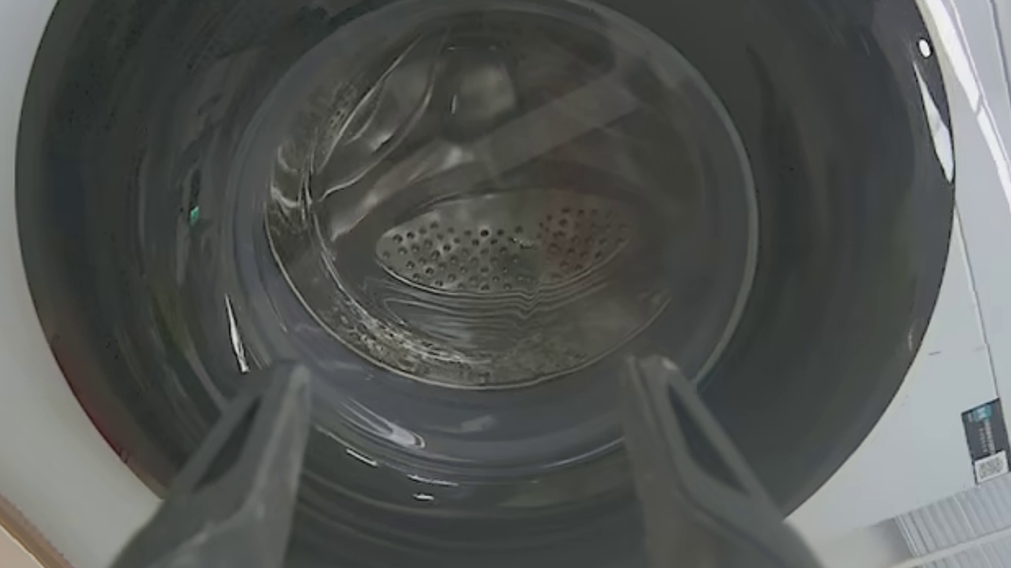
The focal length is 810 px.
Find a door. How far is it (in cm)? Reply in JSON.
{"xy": [486, 179], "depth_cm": 49.2}
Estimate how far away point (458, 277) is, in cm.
53.0
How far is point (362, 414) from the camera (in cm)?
54.8
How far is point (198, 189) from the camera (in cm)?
44.6
